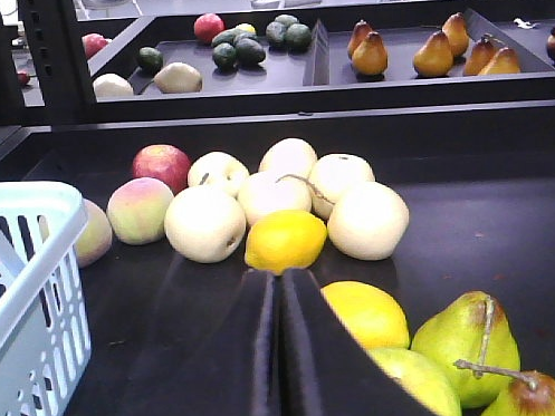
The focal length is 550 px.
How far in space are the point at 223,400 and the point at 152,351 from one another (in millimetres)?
448

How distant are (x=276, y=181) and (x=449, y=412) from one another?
32.9 centimetres

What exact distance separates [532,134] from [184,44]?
39.54 inches

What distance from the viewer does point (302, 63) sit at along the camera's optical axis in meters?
1.280

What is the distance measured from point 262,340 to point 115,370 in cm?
43.0

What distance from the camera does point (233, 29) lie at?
1.377m

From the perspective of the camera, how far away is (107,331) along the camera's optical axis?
522 mm

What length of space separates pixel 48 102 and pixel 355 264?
1.707ft

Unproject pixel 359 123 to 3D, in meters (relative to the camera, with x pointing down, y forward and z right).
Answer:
(-0.120, 0.777, 0.115)

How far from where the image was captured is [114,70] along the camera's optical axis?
1181 mm

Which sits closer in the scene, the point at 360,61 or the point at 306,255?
the point at 306,255

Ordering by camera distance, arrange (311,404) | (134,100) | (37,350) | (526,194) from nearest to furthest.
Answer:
(311,404) < (37,350) < (526,194) < (134,100)

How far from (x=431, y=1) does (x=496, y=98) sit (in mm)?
723

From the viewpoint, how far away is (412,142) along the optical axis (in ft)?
2.596

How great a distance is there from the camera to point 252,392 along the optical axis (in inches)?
2.92

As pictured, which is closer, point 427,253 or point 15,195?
point 15,195

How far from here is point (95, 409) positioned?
44.6 centimetres

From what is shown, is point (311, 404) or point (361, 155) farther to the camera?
point (361, 155)

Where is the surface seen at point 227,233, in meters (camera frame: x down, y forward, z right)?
(0.027, 0.576, -0.053)

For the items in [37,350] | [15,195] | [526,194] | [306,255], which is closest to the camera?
[37,350]

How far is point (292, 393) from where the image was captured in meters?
0.094

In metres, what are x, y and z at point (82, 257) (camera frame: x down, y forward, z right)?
(0.052, 0.590, -0.207)

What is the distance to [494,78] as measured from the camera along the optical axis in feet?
2.810
